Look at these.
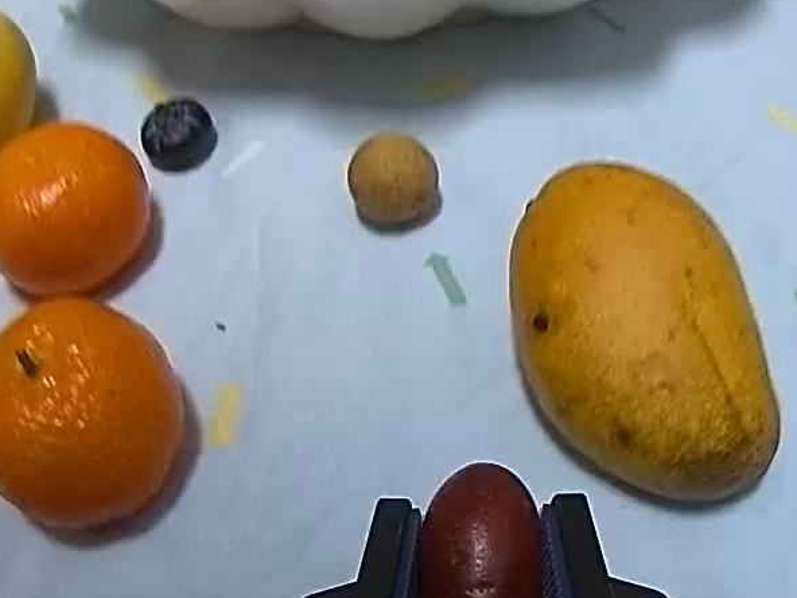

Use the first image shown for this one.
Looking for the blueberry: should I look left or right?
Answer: left
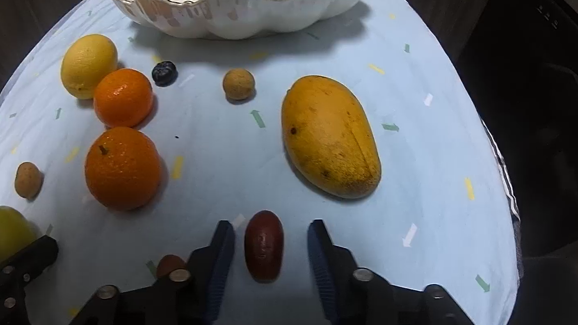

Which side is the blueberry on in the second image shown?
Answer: left
